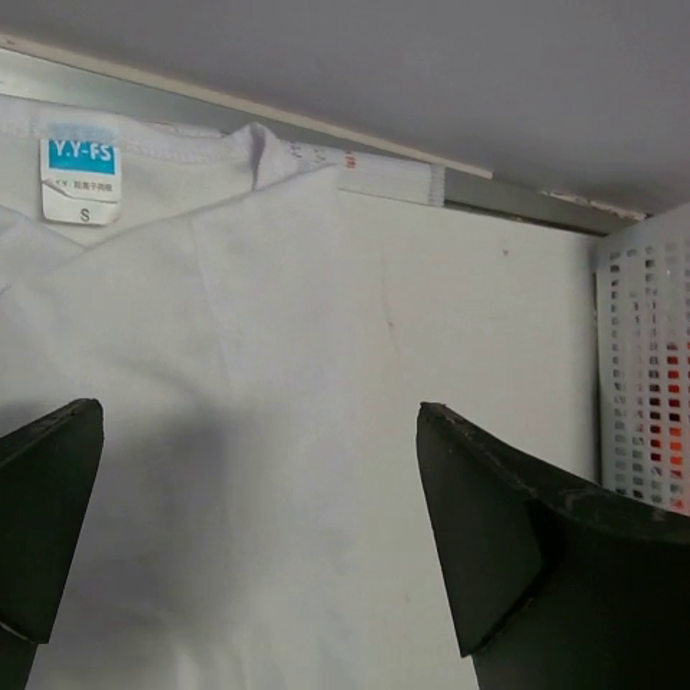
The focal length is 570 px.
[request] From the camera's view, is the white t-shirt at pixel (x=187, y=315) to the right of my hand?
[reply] No
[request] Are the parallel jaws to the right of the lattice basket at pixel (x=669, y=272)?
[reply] No
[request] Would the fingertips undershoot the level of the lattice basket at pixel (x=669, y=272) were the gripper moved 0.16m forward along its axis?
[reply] Yes
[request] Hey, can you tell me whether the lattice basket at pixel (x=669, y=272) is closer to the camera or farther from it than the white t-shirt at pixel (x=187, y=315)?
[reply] Farther
